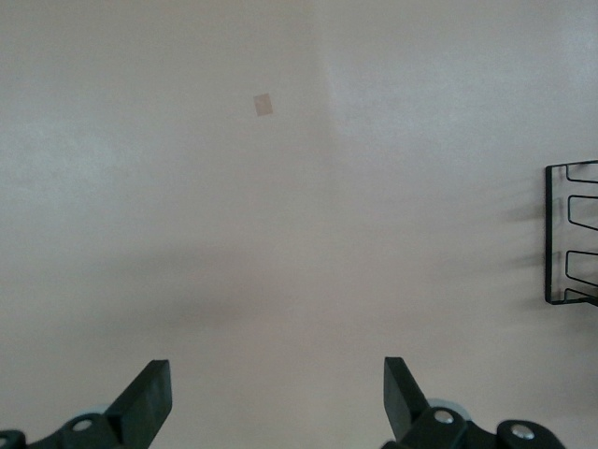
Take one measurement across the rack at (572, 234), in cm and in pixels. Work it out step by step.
Physical size ≈ 22.5 cm
Opposite edges: (571, 163), (571, 303)
Size in pixels = 303 - 163 = 140 px
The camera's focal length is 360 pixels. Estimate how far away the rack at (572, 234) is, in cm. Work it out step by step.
Depth = focal length × physical size / size in pixels = 360 × 22.5 / 140 = 57.9 cm
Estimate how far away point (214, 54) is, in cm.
53.3
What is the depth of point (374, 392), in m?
0.614
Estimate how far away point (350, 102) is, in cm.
54.5
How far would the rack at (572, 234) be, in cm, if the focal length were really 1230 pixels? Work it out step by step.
Depth = focal length × physical size / size in pixels = 1230 × 22.5 / 140 = 197.7 cm
